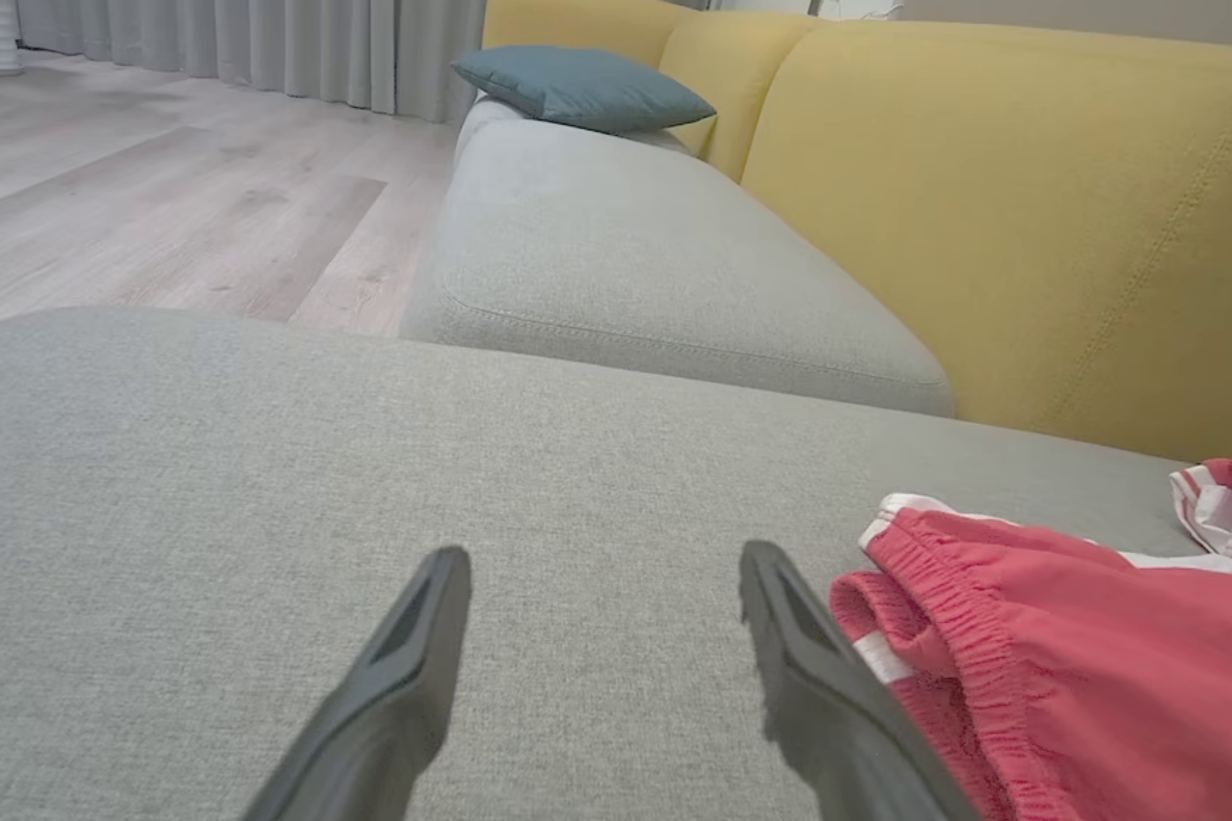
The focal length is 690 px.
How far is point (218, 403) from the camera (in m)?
0.32
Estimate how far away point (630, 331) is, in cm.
61.5
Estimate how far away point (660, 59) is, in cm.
244.3
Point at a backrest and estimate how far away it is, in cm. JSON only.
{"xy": [1121, 207], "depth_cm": 59.0}
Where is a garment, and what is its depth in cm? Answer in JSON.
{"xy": [1208, 719], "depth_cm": 19.5}
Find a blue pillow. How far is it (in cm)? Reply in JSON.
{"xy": [584, 87], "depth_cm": 150.9}
